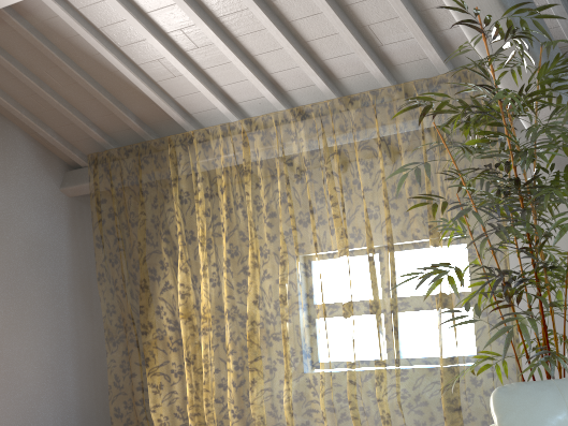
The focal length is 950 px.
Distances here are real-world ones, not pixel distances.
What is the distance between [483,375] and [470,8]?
9.01 metres

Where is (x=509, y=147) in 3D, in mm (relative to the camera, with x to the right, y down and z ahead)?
(1057, -306, 4444)

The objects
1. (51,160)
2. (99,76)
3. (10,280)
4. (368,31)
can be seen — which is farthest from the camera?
(51,160)

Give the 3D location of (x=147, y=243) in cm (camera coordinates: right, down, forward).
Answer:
(-255, 57, 1792)

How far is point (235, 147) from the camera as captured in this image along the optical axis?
625 inches

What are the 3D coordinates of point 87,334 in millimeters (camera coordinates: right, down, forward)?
(-1689, 1047, 8224)

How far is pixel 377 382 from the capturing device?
65.5ft

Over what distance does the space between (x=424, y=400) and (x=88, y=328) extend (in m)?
6.93

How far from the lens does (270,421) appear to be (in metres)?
15.7

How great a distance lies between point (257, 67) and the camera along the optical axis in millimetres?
6582

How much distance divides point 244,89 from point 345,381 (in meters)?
8.83

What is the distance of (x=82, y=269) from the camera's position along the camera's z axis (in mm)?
8273

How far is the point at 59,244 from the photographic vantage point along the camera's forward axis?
811 cm

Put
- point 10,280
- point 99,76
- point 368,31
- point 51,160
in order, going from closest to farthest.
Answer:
point 368,31 → point 99,76 → point 10,280 → point 51,160

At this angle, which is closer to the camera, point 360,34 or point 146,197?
point 360,34

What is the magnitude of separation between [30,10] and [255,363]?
1735cm

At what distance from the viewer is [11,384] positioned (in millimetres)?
7499

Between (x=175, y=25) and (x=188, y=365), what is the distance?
772 inches

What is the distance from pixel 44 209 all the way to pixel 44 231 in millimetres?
182

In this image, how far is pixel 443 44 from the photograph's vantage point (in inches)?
236

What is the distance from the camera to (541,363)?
13.5ft

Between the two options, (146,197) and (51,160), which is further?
(146,197)
